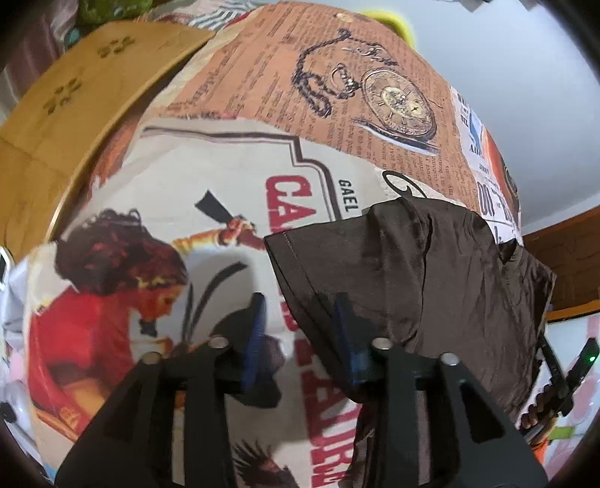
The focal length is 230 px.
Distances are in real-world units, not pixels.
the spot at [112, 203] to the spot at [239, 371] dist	13.5 centimeters
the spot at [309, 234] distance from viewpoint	15.7 centimeters
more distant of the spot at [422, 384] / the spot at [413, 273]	the spot at [413, 273]
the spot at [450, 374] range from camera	5.6 centimeters
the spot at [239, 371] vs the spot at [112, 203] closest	the spot at [239, 371]
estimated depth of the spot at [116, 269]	9.8 centimeters
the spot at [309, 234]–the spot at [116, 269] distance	12.6 centimeters
